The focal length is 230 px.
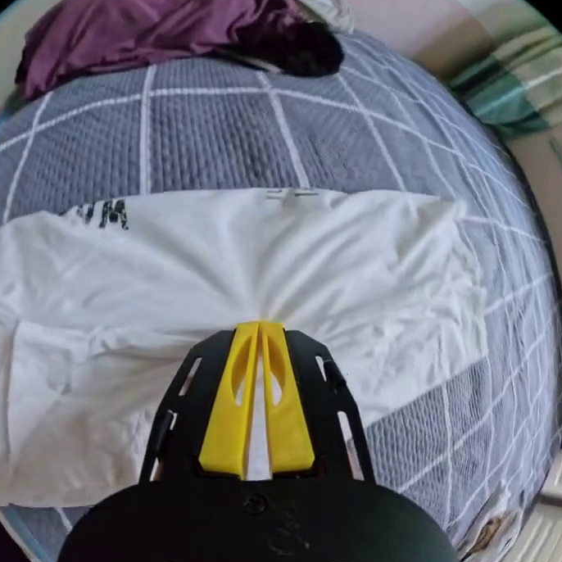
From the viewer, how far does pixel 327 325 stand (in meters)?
0.19

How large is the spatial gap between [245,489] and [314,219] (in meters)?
0.21

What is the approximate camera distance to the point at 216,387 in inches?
2.92

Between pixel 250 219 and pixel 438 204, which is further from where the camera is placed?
pixel 438 204

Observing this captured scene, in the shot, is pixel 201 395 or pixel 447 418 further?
pixel 447 418

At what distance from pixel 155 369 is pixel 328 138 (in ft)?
1.03

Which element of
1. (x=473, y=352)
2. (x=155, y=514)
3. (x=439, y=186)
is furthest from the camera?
(x=439, y=186)

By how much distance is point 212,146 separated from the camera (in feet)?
0.70

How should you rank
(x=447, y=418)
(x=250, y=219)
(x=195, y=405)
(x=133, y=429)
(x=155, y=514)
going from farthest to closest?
(x=447, y=418)
(x=250, y=219)
(x=133, y=429)
(x=195, y=405)
(x=155, y=514)

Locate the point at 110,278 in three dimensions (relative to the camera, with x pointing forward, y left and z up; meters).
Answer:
(0.145, 0.127, 0.007)

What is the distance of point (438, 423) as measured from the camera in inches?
9.05

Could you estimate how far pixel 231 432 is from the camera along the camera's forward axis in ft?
0.19

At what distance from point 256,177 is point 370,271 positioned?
0.15 metres

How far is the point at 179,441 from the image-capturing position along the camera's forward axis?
5.3 centimetres

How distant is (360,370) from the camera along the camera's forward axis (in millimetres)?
194

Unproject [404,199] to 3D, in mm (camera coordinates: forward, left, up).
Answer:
(290, -169, 118)

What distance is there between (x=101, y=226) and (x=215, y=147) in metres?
0.13

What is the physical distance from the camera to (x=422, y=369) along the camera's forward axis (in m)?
0.23

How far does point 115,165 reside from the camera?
0.17m

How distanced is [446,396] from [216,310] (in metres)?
0.32

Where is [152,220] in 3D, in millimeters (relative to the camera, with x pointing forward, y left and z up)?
(168, 101, 52)

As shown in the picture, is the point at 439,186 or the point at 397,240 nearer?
the point at 397,240

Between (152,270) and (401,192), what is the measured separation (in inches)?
12.42
